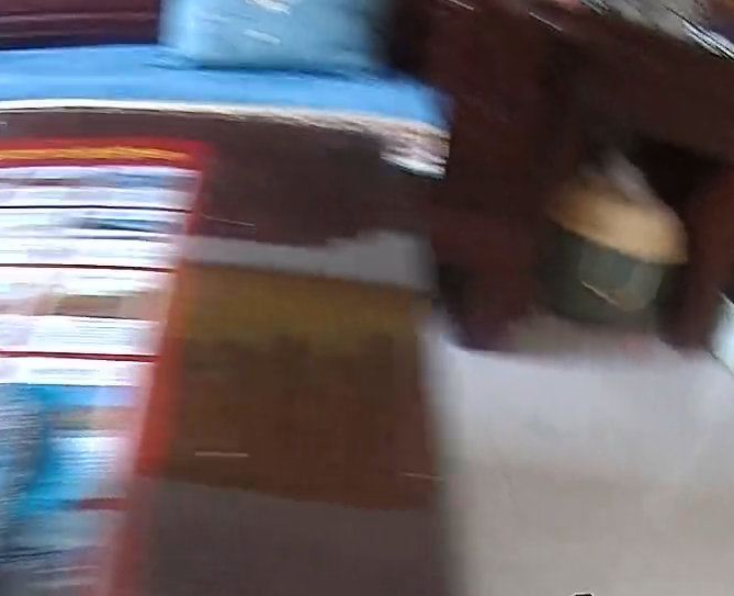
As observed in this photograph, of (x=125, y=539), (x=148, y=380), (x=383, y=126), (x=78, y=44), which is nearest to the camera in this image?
(x=125, y=539)

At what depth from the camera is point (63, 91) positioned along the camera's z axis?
3.788 ft

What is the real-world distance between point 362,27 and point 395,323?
4.179ft

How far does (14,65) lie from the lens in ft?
4.529

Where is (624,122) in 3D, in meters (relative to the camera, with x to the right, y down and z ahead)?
(0.540, -0.379, 1.309)

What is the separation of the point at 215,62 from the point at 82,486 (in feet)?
4.516

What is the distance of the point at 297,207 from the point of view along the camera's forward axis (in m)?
0.534

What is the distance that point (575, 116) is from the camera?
129.9 centimetres

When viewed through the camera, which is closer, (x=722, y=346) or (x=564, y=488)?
(x=564, y=488)

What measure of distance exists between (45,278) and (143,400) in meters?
0.141

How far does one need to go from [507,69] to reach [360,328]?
0.934 metres

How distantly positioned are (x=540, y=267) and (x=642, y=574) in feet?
2.645

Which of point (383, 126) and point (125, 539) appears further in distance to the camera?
point (383, 126)

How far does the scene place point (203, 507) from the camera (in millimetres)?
247

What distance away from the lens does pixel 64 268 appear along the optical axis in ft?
1.308

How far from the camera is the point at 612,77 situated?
1270 millimetres

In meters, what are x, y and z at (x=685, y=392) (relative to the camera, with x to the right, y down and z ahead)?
(0.734, 0.186, 1.417)

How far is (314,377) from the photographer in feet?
1.104

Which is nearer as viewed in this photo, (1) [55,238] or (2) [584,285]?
(1) [55,238]

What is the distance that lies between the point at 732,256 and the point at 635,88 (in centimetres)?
48.5

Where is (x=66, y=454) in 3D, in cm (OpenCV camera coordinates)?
(-12.6, 6.4, 25.8)

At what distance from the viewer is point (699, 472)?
46.30 inches

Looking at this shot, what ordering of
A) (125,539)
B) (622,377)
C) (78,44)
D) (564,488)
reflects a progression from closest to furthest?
(125,539)
(564,488)
(622,377)
(78,44)
